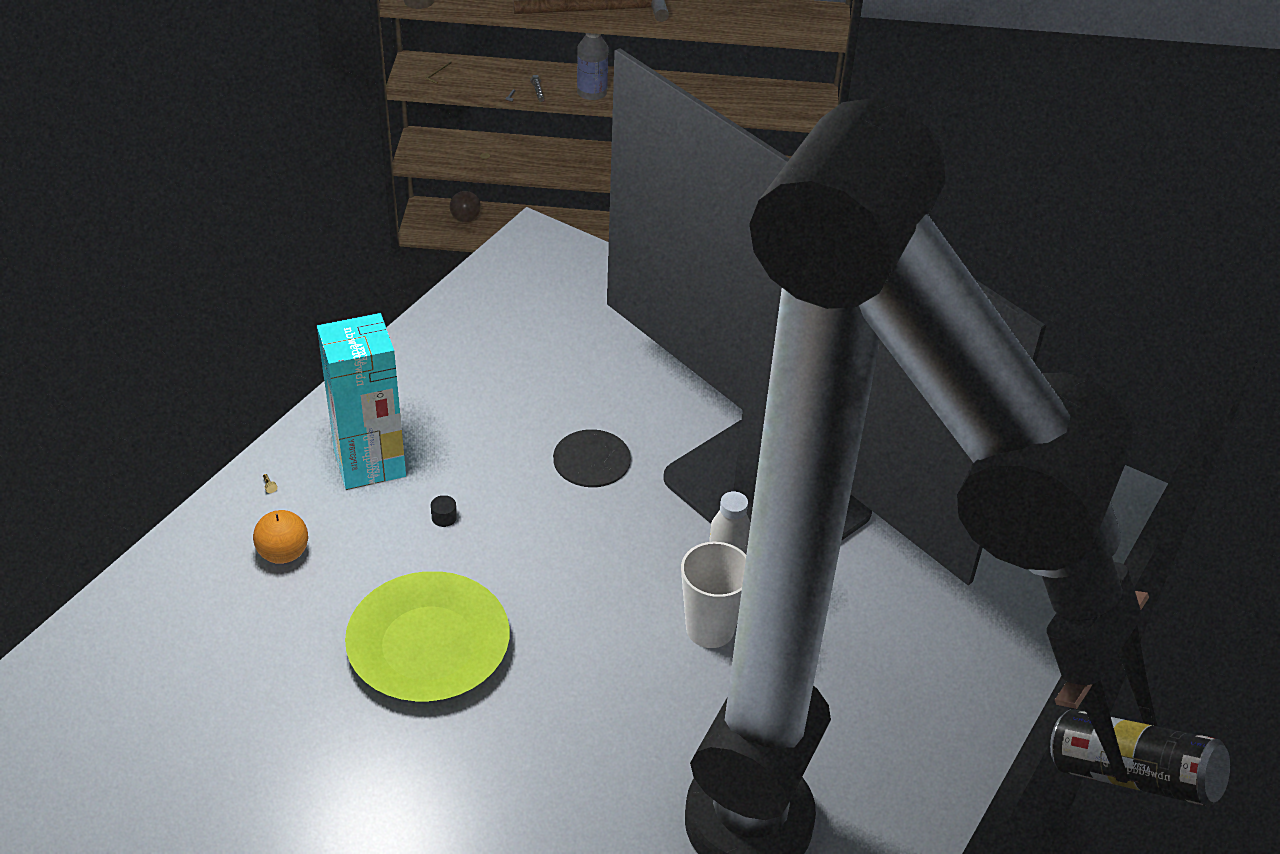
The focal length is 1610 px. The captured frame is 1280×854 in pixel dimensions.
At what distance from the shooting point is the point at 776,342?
1.17 metres

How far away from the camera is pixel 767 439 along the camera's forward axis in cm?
123.6

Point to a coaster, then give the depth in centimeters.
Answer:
(591, 458), 199.9 centimeters

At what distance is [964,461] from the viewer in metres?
1.65

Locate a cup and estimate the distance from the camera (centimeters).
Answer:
[712,577], 180.6 centimeters

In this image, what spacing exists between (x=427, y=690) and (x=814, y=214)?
877 millimetres

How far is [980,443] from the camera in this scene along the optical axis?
1137 mm

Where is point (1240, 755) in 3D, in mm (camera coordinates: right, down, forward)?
(960, 525, 2581)

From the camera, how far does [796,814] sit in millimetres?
1617

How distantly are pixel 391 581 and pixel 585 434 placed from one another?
336 mm

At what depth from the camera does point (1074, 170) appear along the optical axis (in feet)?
12.13

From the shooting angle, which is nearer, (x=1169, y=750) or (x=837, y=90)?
(x=1169, y=750)

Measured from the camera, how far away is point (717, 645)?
1.80 m

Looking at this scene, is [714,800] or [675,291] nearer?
[714,800]

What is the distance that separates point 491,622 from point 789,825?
0.41m

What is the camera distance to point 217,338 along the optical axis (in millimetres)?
3187

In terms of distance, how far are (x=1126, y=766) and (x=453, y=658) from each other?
0.77 metres

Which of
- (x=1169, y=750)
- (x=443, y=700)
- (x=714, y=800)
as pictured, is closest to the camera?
(x=1169, y=750)

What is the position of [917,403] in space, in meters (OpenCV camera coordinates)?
(0.286, -0.024, 1.663)
